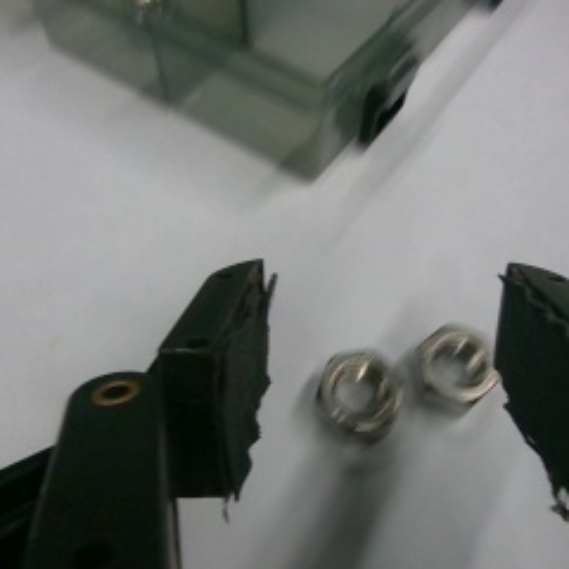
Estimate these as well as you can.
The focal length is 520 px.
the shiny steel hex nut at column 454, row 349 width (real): 2.0 cm
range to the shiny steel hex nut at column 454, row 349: 14.4 cm
